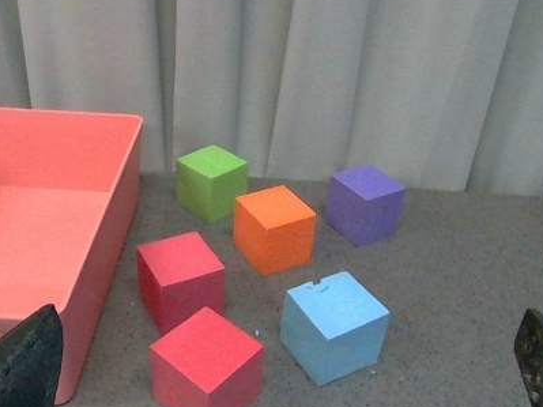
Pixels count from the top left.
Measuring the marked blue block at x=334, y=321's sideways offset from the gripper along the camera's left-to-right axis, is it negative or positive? positive
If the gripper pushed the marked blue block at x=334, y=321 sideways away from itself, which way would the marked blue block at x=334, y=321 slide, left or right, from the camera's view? right
